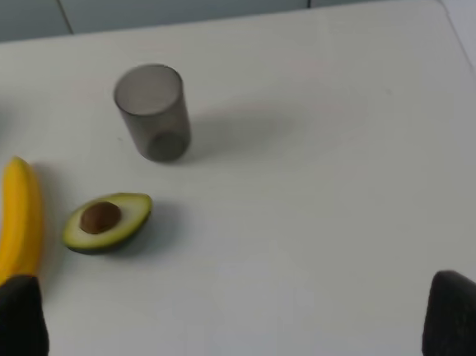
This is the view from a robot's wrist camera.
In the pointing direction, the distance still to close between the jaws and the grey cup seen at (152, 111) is 38 cm.
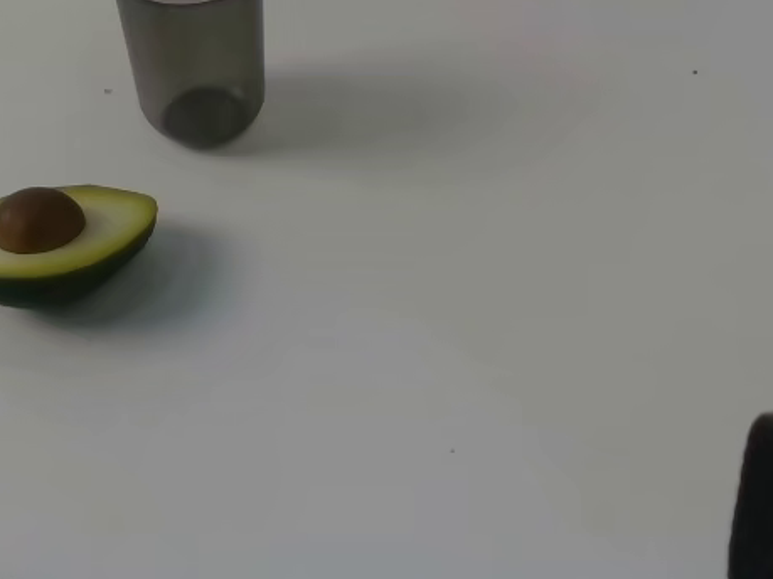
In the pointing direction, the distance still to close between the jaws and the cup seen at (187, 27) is 34 cm.
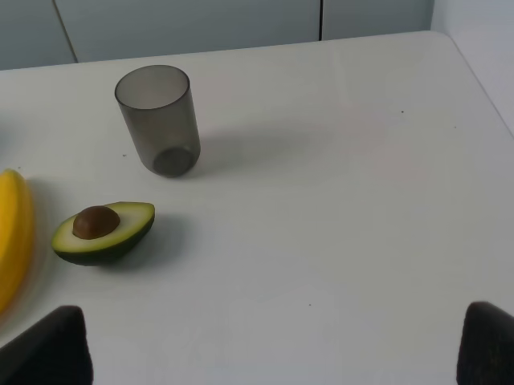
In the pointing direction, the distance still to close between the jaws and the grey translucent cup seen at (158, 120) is 33 cm.
